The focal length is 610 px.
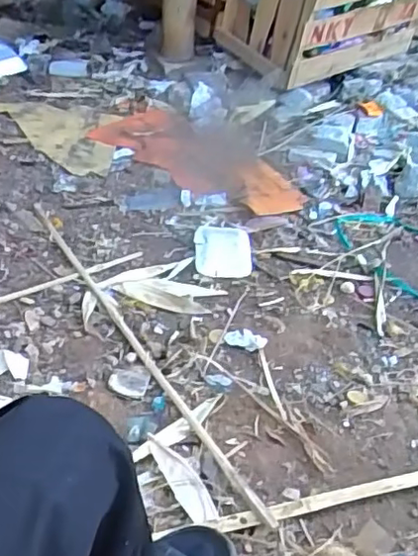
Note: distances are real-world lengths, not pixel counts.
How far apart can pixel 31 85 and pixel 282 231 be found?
1.047 m

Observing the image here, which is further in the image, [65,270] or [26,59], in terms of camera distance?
[26,59]

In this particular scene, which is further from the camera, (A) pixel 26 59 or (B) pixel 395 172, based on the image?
(A) pixel 26 59

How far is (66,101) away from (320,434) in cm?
135.2

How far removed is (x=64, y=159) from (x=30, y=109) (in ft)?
0.968

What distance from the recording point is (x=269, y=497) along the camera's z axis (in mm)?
931

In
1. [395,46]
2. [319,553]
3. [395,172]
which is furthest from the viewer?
[395,46]

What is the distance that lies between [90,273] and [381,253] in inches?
26.14

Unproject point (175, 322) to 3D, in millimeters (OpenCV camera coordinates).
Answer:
(-66, 87, 1209)

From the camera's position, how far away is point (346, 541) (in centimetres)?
87.3

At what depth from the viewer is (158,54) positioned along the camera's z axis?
2092 mm

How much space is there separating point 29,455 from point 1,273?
38.67 inches

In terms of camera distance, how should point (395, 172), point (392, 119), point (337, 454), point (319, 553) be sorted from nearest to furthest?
point (319, 553), point (337, 454), point (395, 172), point (392, 119)

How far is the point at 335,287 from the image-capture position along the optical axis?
1317mm

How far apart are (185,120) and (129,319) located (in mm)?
856

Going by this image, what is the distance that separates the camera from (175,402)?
104.4 cm

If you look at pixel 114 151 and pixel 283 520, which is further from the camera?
pixel 114 151

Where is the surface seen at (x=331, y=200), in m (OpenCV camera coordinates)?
(0.312, -0.198, 1.603)

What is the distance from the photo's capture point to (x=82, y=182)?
1.575 meters

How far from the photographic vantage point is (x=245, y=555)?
0.848 m

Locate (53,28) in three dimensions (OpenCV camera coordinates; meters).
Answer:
(-0.562, -0.902, 2.246)

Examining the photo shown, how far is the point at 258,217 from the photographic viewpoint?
4.885ft

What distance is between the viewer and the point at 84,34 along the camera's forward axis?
86.80 inches
